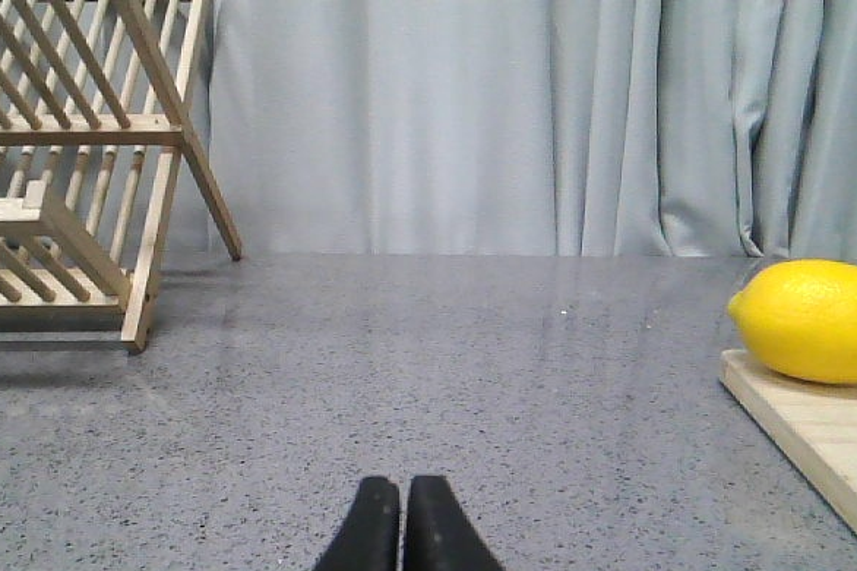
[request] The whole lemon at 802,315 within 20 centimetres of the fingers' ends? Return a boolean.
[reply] False
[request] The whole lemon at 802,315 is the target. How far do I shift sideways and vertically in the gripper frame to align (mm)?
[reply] Right 201 millimetres; down 52 millimetres.
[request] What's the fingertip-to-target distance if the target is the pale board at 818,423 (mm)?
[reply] 291 millimetres.
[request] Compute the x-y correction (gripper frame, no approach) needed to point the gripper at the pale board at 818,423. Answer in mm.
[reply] Right 194 millimetres; down 90 millimetres.
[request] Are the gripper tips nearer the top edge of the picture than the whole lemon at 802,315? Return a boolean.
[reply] False.
